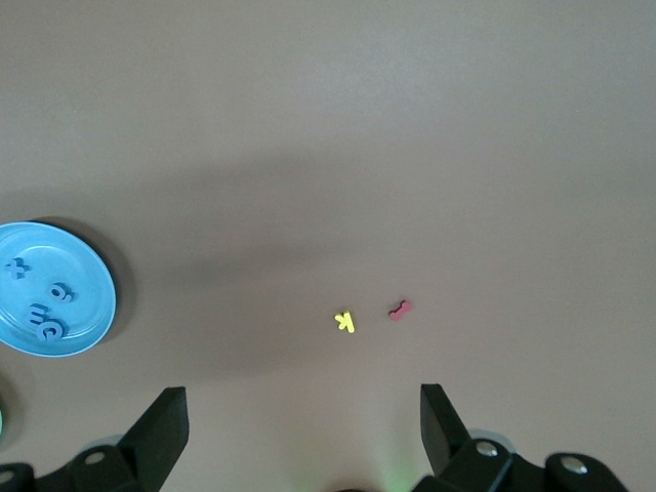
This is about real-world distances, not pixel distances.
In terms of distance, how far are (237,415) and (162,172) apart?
39.4 centimetres

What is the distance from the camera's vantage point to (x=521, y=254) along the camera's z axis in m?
0.560

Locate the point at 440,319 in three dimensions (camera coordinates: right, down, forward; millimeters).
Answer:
(164, 107, 590)

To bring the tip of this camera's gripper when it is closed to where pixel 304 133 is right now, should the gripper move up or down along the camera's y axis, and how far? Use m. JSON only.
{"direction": "up", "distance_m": 0.204}

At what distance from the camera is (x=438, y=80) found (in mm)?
484

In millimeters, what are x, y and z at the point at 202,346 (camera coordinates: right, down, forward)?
(-192, 149, 593)

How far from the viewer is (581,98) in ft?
1.623

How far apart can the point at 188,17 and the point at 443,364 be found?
0.585m

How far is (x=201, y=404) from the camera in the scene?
0.627 meters

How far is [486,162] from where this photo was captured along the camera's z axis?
1.699 feet

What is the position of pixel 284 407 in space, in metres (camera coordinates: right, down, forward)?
(-0.073, 0.256, 0.633)

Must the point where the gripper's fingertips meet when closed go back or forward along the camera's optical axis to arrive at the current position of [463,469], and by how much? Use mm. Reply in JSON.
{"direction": "back", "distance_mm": 68}

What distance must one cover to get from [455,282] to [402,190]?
0.521 feet

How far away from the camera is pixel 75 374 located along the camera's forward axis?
60.3 cm

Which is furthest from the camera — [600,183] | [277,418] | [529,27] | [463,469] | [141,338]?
[277,418]

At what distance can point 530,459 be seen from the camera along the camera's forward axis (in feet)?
2.245

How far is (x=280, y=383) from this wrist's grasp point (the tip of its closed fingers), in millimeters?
484

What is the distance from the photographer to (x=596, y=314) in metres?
0.594

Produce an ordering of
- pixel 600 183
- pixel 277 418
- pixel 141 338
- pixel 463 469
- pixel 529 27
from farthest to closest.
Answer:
1. pixel 277 418
2. pixel 141 338
3. pixel 600 183
4. pixel 529 27
5. pixel 463 469

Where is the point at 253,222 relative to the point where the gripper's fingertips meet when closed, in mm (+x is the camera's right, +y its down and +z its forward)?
(-92, -93, 372)

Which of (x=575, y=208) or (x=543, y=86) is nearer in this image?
(x=543, y=86)

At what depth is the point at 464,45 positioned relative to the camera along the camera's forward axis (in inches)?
18.60

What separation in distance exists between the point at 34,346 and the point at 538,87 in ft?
2.516

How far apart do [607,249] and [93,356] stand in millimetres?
770

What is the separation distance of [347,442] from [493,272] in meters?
0.367

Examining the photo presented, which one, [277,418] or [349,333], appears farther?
[277,418]

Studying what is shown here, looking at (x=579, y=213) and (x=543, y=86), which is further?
(x=579, y=213)
